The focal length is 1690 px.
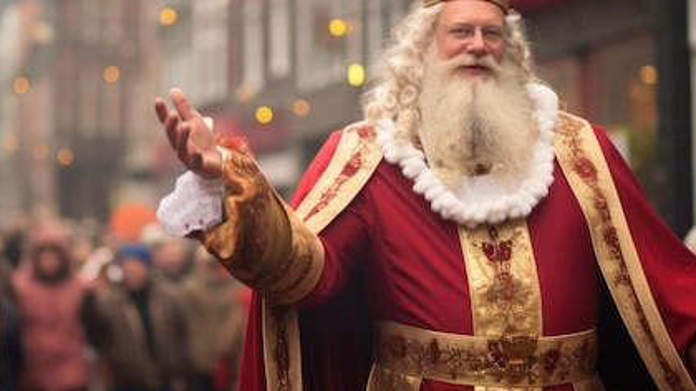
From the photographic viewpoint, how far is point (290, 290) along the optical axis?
4.88 m

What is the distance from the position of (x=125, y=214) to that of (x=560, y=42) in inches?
447

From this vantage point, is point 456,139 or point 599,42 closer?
point 456,139

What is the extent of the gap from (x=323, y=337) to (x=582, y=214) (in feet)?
2.95

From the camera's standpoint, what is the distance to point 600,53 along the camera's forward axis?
52.8 feet

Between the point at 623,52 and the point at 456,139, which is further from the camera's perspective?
the point at 623,52

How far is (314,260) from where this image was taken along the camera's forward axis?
193 inches

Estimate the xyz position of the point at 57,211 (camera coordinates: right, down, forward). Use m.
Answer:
(-13.48, 0.73, 77.88)

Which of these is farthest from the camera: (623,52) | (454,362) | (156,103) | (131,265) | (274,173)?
(274,173)

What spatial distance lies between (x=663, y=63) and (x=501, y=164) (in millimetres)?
9164

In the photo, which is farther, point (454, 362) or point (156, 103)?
point (454, 362)

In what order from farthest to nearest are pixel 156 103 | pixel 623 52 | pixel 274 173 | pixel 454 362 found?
pixel 274 173, pixel 623 52, pixel 454 362, pixel 156 103

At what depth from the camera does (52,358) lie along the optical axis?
12.0m

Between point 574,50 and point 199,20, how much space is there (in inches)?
1130

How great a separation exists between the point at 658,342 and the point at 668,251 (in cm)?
31

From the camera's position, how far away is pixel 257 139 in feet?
123

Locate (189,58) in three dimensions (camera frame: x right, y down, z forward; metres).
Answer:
(-4.42, -3.82, 46.97)

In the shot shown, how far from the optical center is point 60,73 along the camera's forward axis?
79.0 meters

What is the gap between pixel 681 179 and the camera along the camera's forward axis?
542 inches

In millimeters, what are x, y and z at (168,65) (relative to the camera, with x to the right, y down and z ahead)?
(-5472, -3959, 51165)

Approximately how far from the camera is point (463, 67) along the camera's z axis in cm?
527

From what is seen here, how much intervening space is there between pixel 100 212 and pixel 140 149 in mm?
8707

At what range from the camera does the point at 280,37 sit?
36.6 metres
